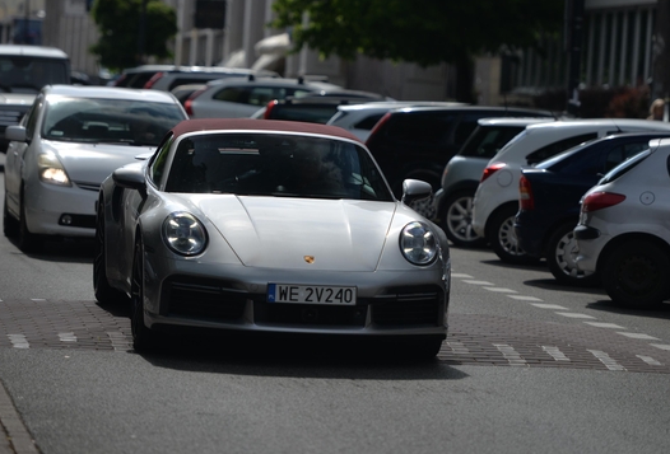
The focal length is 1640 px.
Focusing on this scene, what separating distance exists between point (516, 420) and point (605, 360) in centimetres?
263

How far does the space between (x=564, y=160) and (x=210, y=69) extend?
21250 millimetres

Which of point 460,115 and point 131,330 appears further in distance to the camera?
point 460,115

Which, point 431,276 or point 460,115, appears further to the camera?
point 460,115

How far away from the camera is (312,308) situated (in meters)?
9.05

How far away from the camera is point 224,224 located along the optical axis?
9.33 meters

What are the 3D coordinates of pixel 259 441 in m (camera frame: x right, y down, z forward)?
(-0.32, 0.91, 6.96)

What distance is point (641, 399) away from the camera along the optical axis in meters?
8.70

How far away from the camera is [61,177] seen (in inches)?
595

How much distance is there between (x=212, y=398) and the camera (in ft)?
26.2

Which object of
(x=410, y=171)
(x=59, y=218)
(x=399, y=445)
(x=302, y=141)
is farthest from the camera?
(x=410, y=171)

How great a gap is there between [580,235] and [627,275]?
1.74 feet

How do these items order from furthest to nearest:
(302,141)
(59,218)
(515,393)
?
1. (59,218)
2. (302,141)
3. (515,393)

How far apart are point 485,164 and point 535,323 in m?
7.74

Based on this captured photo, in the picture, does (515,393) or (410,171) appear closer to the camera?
(515,393)

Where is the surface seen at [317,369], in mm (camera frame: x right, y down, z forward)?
(-96, 795, 9136)

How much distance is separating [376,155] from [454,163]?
1.78 meters

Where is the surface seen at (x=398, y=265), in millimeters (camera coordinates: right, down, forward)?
(355, 215, 9237)

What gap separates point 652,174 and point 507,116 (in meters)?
7.55

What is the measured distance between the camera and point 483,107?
21.9 metres

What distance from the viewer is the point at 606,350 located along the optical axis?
10.9 metres

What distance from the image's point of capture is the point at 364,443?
704 centimetres

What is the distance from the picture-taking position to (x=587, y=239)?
14297 millimetres
